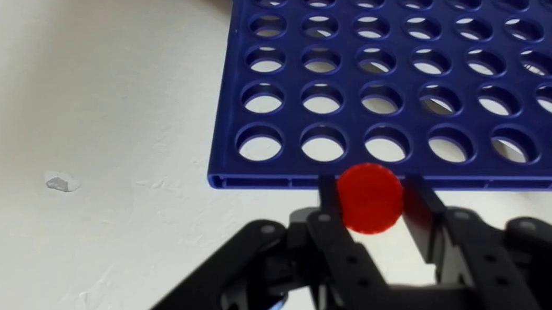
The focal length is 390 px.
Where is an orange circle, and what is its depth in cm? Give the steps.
Pixel: (370, 199)
Opposite edges: (365, 163), (378, 232)
Span in pixels = sqrt((378 - 365)^2 + (232 - 163)^2) = 70 px
Actual span ≈ 3.0 cm
Depth = focal length * actual span / span in pixels = 390 * 3.0 / 70 = 16.7 cm
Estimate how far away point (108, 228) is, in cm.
25.8
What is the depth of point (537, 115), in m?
0.220
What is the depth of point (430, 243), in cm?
13.7
